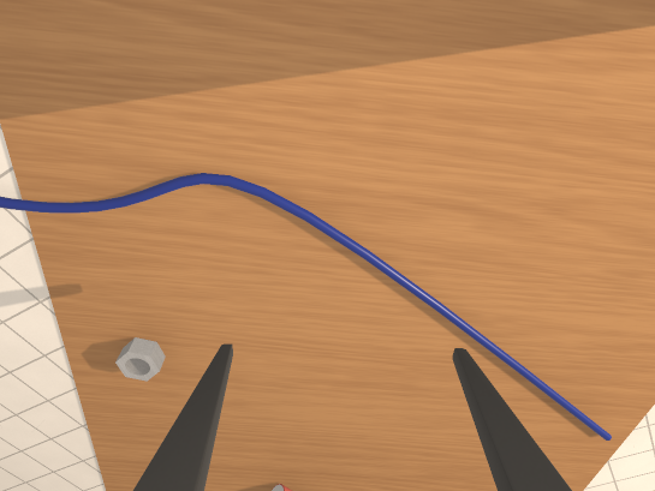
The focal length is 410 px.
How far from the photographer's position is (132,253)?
0.184 meters

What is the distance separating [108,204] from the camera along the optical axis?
0.165 meters

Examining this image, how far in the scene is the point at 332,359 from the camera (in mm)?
223

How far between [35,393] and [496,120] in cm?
27.9

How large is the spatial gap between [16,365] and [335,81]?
227mm

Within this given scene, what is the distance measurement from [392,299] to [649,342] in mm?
138

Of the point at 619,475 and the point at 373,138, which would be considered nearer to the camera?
the point at 373,138

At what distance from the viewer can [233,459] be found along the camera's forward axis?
0.271 metres

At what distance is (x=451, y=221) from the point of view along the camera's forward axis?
0.179 metres

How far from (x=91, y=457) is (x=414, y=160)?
0.278 m

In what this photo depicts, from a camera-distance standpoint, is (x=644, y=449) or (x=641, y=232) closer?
(x=641, y=232)

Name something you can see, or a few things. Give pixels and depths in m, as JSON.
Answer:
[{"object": "nut", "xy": [138, 366], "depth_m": 0.215}]

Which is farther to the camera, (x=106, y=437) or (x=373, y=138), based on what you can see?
(x=106, y=437)

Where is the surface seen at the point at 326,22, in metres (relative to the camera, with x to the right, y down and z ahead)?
(0.000, -0.075, 0.137)

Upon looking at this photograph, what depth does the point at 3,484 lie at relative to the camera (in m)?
0.284

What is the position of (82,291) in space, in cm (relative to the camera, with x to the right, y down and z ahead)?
(-11.8, 2.2, 19.4)

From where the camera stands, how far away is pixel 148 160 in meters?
0.160

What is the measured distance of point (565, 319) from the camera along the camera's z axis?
0.211 m
